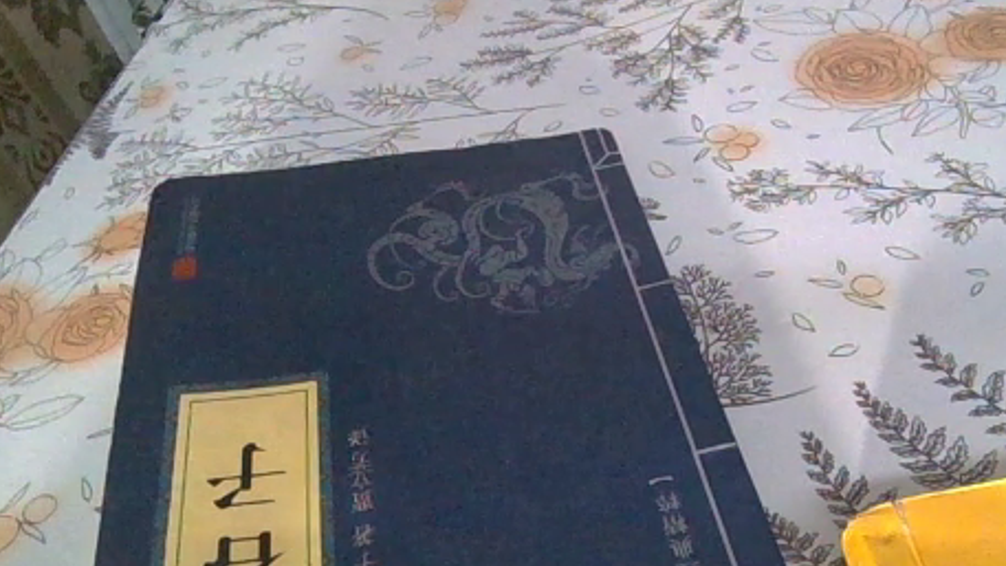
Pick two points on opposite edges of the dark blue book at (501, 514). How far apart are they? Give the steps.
Physical size: about 12.9 cm
Endpoints: (96, 561), (750, 486)
Size in the image = sqrt((750 - 96)^2 + (561 - 486)^2) = 658 px
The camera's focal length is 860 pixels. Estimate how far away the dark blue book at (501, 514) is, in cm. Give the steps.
Distance from the camera = focal length * physical size / size in the image = 860 * 12.9 / 658 = 16.9 cm
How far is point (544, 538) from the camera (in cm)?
16.8
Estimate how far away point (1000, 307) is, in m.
0.197
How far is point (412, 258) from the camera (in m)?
0.220
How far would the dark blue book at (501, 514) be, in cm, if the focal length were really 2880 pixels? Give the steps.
Distance from the camera = focal length * physical size / size in the image = 2880 * 12.9 / 658 = 56.5 cm
